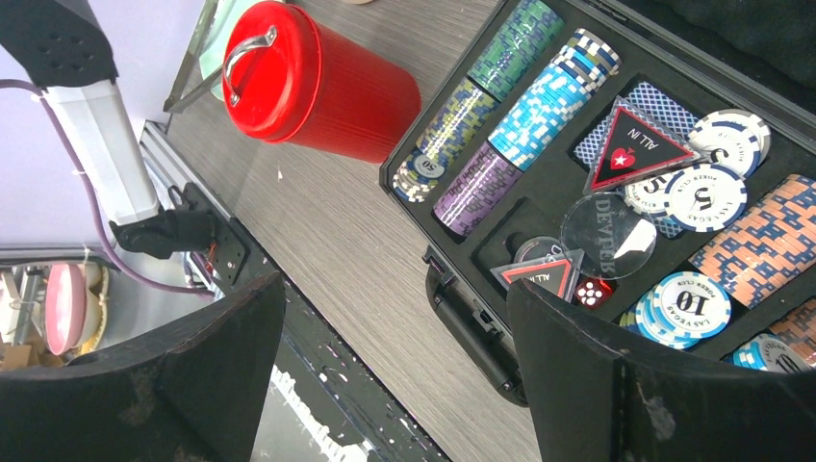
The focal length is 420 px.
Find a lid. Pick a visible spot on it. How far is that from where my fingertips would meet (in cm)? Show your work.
Where the fingertips would meet: pixel (394, 286), depth: about 14.9 cm
Lid: pixel (273, 66), depth: about 31.2 cm
Forward = object depth - fingertip depth = 31.2 - 14.9 = 16.3 cm
Right of the fingertips: about -9.4 cm
Down from the fingertips: about -14.5 cm
Straight-line distance = sqrt(forward^2 + right^2 + down^2) = sqrt(16.3^2 + (-9.4)^2 + (-14.5)^2) = 23.8 cm
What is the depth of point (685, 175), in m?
0.247
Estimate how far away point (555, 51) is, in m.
0.294
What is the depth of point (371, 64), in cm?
36.9
